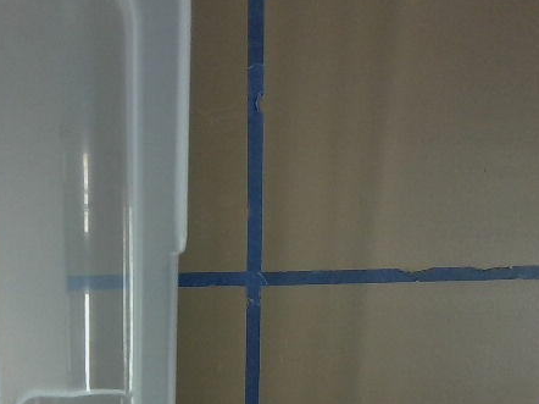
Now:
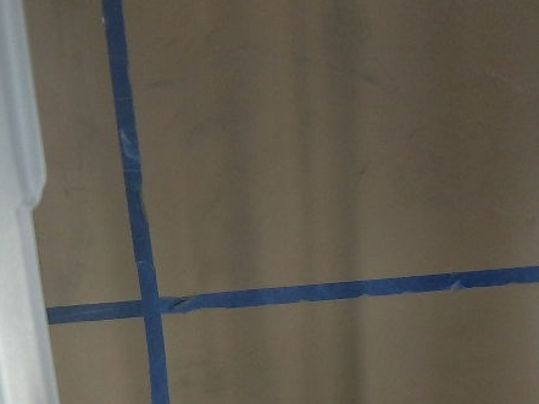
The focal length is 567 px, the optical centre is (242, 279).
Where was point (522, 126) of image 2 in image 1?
[214, 152]
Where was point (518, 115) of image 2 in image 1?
[210, 142]
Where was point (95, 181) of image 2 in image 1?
out of view
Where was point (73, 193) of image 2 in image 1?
out of view
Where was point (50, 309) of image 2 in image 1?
out of view
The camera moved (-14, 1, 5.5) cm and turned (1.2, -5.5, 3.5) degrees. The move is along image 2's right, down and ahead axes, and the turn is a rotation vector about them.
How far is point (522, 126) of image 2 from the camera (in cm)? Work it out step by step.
In image 1: (214, 152)
Lens distortion: small
Without the rotation = (214, 152) rotated by (-1.2, 5.5, -3.5) degrees = (261, 165)
Shift in x = 261 - 522 = -261 px
Pixels from centre = 261 - 242 = 19 px
Depth = (focal length * move right - pixels from centre * move ahead) / shift = (567 * (-14) - 19 * 5.5) / (-261) = (-7938 - 104.5) / (-261) = -8042.5 / (-261) = 30.8 cm
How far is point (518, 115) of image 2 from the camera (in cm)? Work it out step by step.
In image 1: (210, 142)
Lens distortion: small
Without the rotation = (210, 142) rotated by (-1.2, 5.5, -3.5) degrees = (257, 155)
Shift in x = 257 - 518 = -261 px
Pixels from centre = 257 - 242 = 15 px
Depth = (focal length * move right - pixels from centre * move ahead) / shift = (567 * (-14) - 15 * 5.5) / (-261) = (-7938 - 82.5) / (-261) = -8020.5 / (-261) = 30.7 cm
